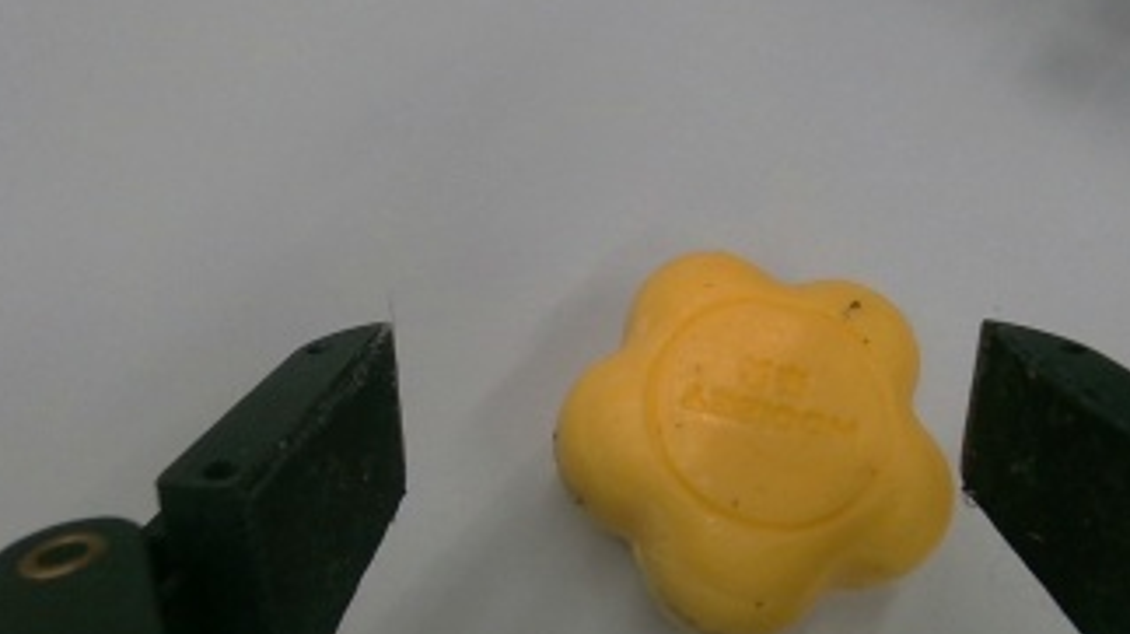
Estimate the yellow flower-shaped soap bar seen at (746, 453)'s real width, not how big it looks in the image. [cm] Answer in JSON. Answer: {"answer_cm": 6.0}
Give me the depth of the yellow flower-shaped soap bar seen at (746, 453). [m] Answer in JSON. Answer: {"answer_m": 0.115}
